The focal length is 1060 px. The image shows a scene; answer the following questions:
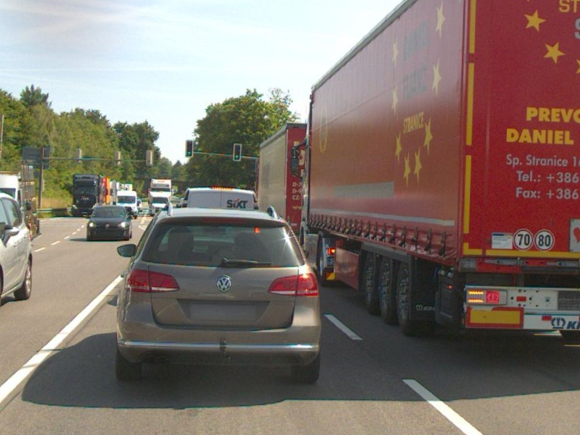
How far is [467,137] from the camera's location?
1015 centimetres

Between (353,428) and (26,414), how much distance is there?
234 cm

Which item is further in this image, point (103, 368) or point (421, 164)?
point (421, 164)

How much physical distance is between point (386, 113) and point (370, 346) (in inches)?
154

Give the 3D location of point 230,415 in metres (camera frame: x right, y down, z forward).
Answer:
(-0.43, 1.37, 7.70)

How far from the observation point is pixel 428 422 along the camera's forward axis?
7.63 metres

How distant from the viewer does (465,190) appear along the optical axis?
10.1 metres

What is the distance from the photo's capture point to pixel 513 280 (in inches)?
582

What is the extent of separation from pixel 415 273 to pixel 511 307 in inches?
90.8

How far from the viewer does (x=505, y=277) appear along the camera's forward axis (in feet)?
50.0

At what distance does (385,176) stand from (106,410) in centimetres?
754

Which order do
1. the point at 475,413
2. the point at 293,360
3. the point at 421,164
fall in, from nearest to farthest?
1. the point at 475,413
2. the point at 293,360
3. the point at 421,164

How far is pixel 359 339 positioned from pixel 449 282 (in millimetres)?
2301

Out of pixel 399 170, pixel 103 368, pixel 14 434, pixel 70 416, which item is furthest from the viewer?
pixel 399 170

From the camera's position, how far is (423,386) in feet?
30.3

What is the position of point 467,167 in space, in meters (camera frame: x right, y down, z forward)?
(1.67, -0.45, 10.09)

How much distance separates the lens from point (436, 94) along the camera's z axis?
11.3 metres

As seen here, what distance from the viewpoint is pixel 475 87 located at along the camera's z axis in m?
10.2

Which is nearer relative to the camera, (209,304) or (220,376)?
(209,304)

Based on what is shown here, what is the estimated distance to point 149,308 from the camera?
27.3 ft

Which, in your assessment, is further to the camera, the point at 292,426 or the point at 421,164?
the point at 421,164

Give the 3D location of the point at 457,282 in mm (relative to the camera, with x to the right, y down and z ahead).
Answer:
(1622, 601, 10372)

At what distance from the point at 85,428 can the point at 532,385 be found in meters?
4.28
